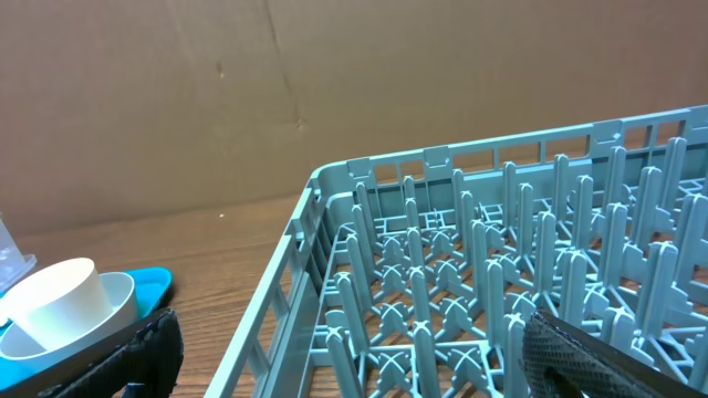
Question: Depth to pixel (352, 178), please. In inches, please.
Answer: It's 17.7 in away.

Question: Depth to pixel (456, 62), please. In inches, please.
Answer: It's 21.0 in away.

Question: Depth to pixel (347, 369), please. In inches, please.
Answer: It's 8.7 in away.

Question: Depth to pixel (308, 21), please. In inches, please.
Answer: It's 20.6 in away.

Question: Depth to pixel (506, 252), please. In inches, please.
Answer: It's 15.2 in away.

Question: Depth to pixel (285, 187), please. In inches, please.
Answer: It's 25.4 in away.

